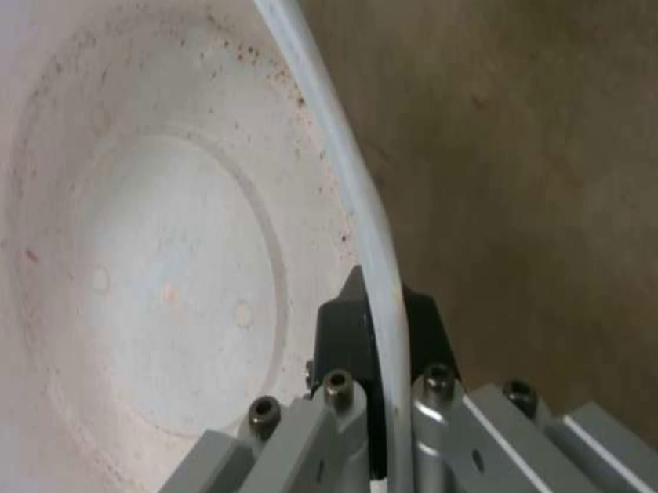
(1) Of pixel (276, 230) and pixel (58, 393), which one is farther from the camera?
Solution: pixel (58, 393)
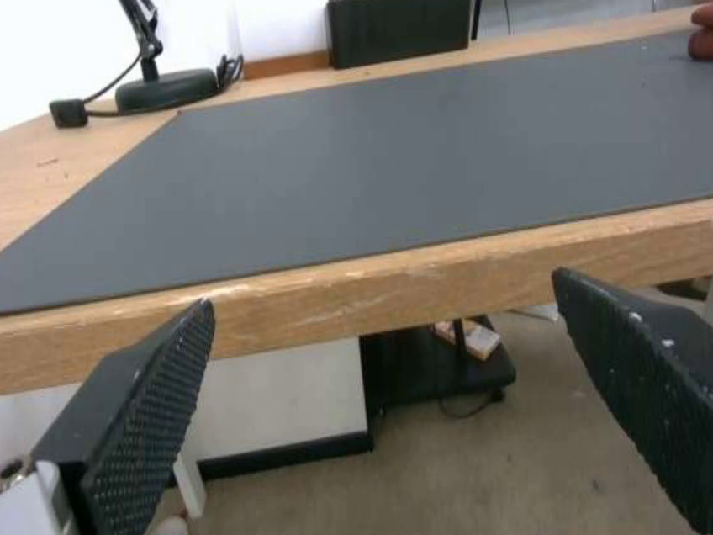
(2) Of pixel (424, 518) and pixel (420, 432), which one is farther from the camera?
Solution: pixel (420, 432)
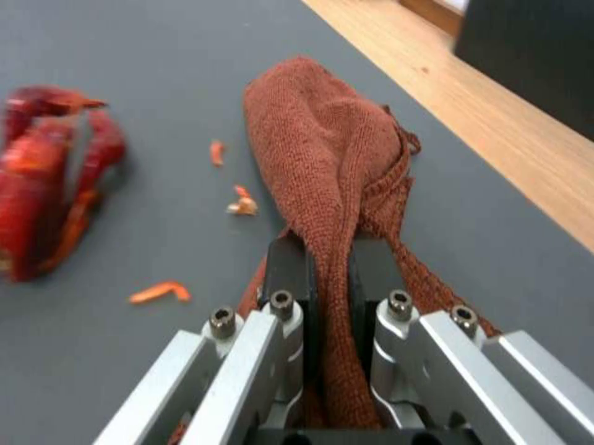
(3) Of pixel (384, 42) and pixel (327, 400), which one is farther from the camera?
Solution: pixel (384, 42)
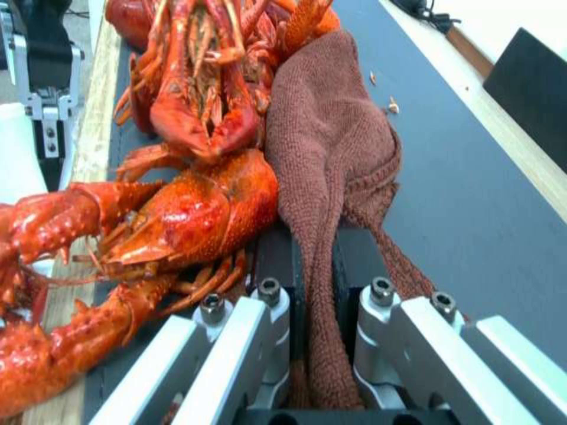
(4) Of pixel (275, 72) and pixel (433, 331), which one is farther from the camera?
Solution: pixel (275, 72)
